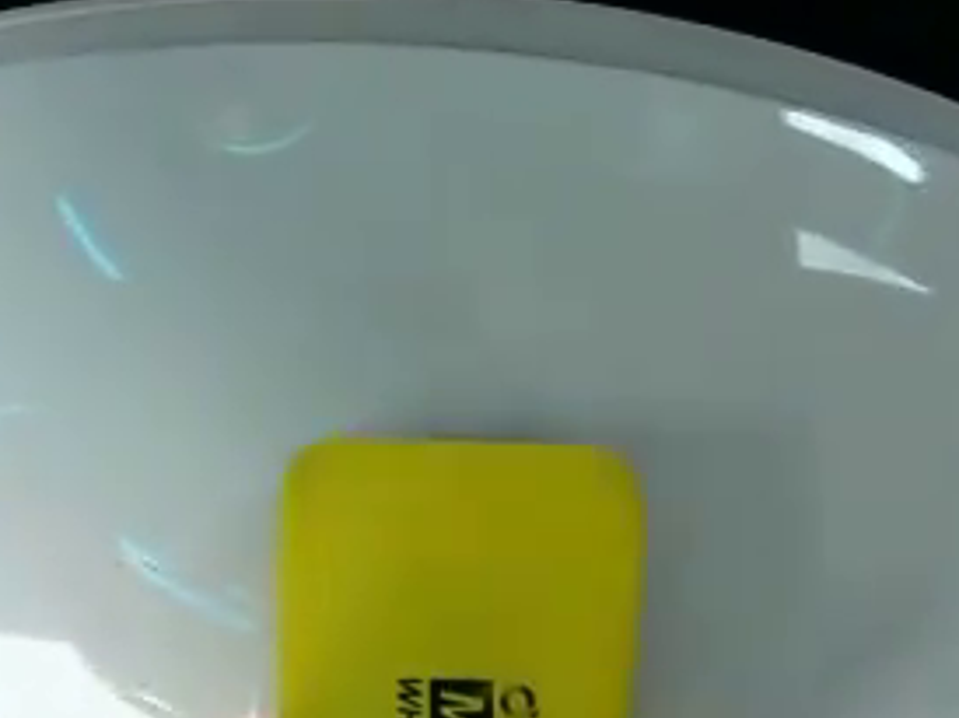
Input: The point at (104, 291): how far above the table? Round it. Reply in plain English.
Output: Its height is 0.00 meters.
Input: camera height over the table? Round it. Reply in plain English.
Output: The camera is at 0.12 meters.
